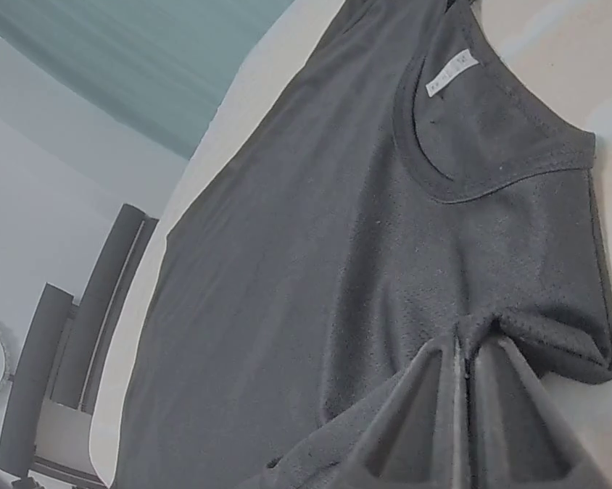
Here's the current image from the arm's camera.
What's the camera depth reading for the surface at column 338, row 345? Roughly is fine. 155mm
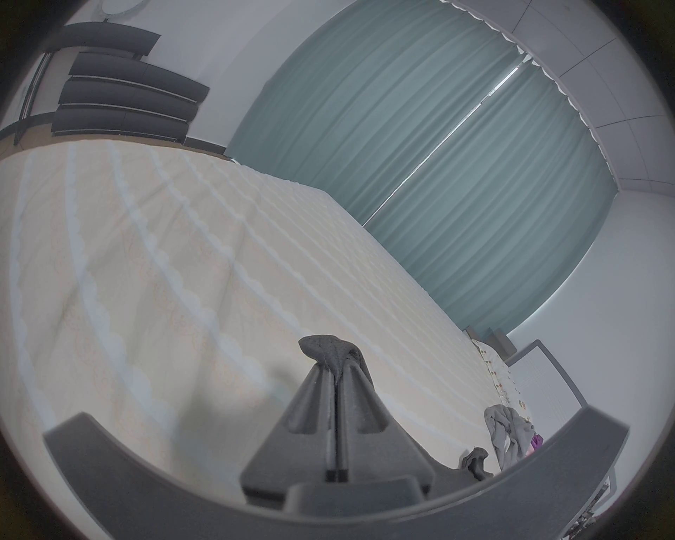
What's the camera depth reading for the surface at column 371, row 121? Roughly is fine. 1187mm
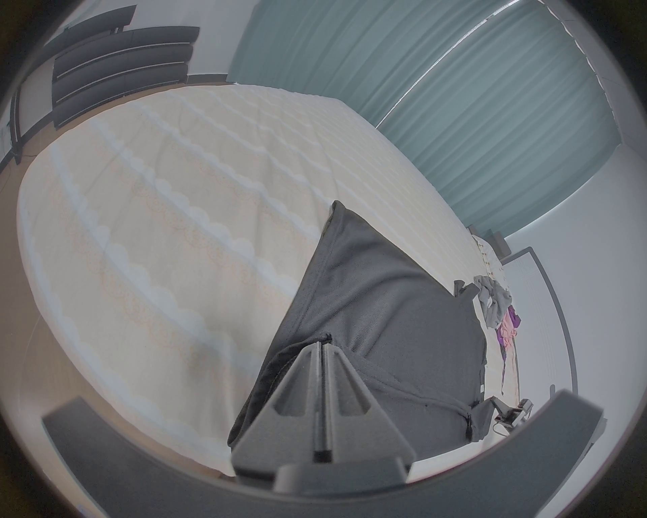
What's the camera depth reading for the surface at column 282, row 245? Roughly is fine. 184mm
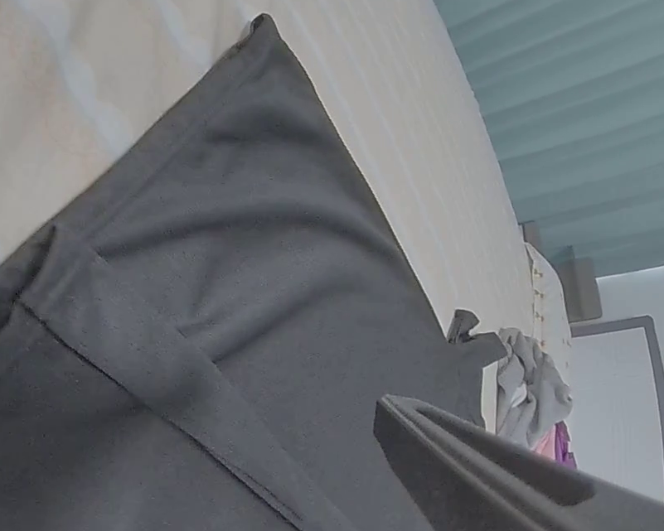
What's the camera depth reading for the surface at column 332, row 272? Roughly is fine. 284mm
